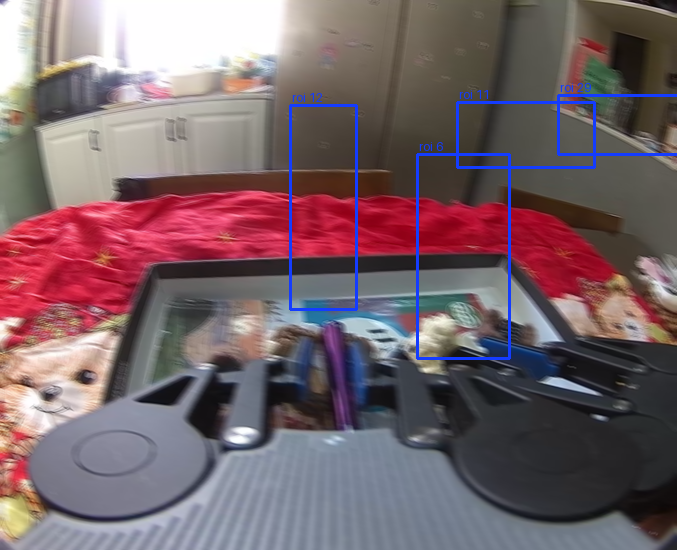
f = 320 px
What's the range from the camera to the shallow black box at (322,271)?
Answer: About 9.6 inches.
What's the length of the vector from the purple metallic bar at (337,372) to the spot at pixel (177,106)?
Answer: About 61.2 inches.
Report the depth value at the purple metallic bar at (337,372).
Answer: About 5.1 inches.
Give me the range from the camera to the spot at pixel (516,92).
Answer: About 41.0 inches.
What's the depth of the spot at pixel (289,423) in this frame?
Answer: About 6.2 inches.
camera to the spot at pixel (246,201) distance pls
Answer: About 14.2 inches.
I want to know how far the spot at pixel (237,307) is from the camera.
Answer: About 9.0 inches.
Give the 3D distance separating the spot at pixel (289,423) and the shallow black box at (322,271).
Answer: About 4.7 inches.
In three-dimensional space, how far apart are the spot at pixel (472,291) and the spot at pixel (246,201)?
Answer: About 10.6 inches.
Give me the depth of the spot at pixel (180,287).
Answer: About 8.7 inches.
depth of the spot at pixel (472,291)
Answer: About 10.9 inches.
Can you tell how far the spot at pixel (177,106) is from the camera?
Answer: About 47.9 inches.
